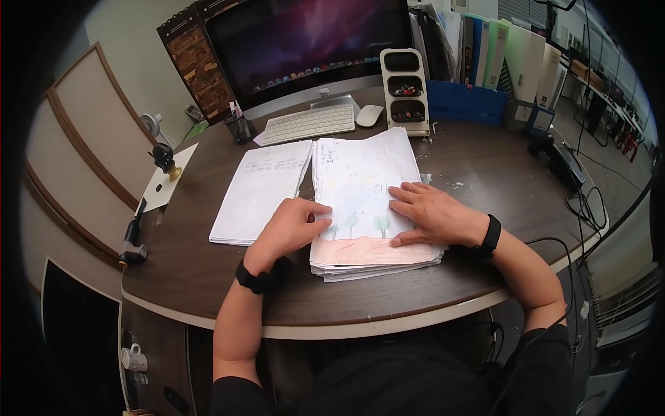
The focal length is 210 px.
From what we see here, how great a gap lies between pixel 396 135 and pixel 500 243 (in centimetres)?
31.1

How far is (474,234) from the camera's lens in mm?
253

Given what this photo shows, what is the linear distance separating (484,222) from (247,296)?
35.0cm

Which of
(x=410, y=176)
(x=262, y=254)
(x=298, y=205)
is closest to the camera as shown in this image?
(x=262, y=254)

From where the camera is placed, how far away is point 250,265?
0.848ft

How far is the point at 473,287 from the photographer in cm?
28.9

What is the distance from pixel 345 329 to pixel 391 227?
7.37 inches

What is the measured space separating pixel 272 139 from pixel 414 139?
1.299ft

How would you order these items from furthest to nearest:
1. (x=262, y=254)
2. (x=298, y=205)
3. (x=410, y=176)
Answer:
(x=410, y=176) > (x=298, y=205) > (x=262, y=254)

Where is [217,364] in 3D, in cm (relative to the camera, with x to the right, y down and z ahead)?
(-21.1, 25.4, 24.3)

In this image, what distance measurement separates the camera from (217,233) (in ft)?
1.37

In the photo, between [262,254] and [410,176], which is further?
[410,176]

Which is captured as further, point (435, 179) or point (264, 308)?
point (435, 179)

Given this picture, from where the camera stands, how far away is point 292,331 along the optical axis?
0.31 metres

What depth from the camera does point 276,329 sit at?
0.31m

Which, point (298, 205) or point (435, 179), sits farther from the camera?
point (435, 179)

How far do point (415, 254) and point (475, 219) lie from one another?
0.11 meters

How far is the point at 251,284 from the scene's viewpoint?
262 mm

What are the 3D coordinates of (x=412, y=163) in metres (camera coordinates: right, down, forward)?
(0.138, -0.101, 0.398)

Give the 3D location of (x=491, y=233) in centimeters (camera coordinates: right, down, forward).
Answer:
(20.8, 2.6, 24.3)

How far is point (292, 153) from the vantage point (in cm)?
51.8

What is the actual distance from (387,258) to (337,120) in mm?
413

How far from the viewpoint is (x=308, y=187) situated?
1.516 feet
